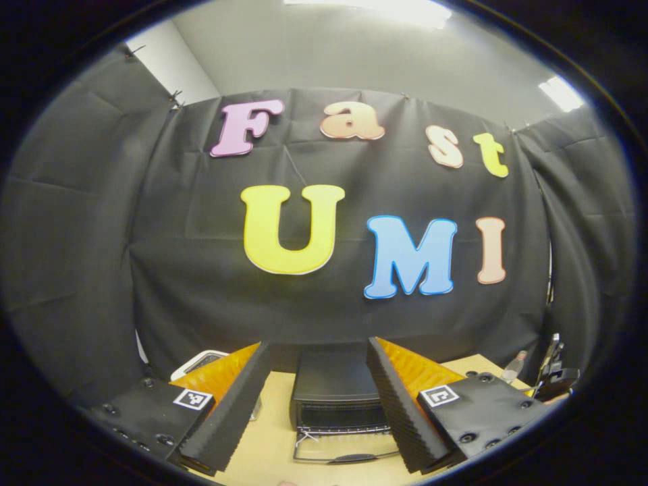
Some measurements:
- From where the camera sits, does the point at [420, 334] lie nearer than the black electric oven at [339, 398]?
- no
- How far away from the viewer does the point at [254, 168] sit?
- 0.735 metres
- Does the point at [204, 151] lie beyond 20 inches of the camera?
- yes
